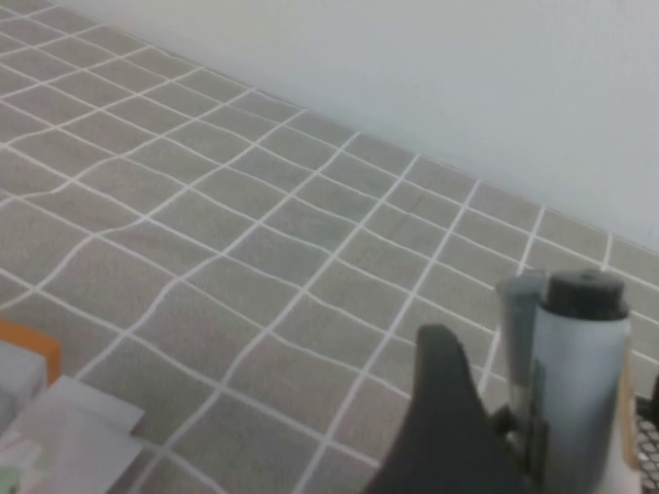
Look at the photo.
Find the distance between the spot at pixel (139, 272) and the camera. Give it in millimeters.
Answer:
289 millimetres
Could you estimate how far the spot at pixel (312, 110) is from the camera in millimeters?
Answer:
481 millimetres
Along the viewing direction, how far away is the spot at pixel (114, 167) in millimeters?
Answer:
351 millimetres
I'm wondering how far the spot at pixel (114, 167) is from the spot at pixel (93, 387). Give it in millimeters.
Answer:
153 millimetres
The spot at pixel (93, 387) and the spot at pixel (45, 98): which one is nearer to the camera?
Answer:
The spot at pixel (93, 387)
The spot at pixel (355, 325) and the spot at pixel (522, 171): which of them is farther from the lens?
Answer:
The spot at pixel (522, 171)
